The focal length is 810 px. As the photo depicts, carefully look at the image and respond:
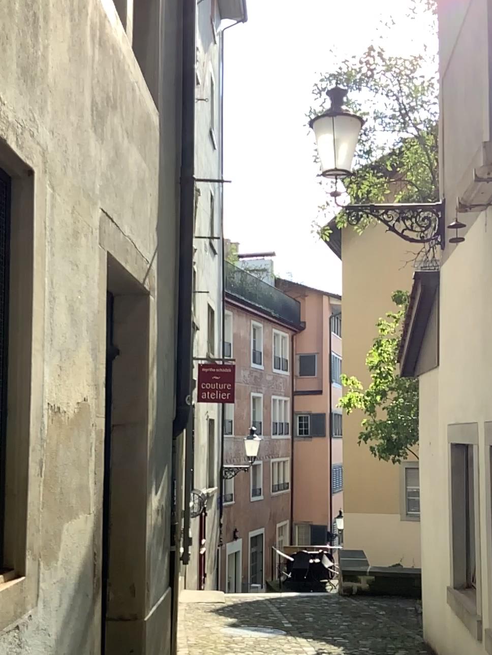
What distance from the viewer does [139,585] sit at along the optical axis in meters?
4.61

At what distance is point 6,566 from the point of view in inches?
98.1

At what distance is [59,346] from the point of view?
2.94 metres

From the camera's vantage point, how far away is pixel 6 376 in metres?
2.57

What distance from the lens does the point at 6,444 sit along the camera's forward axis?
2545mm

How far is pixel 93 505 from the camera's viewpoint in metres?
3.36

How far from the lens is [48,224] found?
2.87 metres

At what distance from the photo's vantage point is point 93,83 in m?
3.66

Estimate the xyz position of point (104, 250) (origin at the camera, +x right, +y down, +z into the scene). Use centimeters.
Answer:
(-65, -36, 385)

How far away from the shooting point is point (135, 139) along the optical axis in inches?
178

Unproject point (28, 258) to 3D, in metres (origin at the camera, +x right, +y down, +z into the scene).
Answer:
(-0.71, -0.23, 2.72)
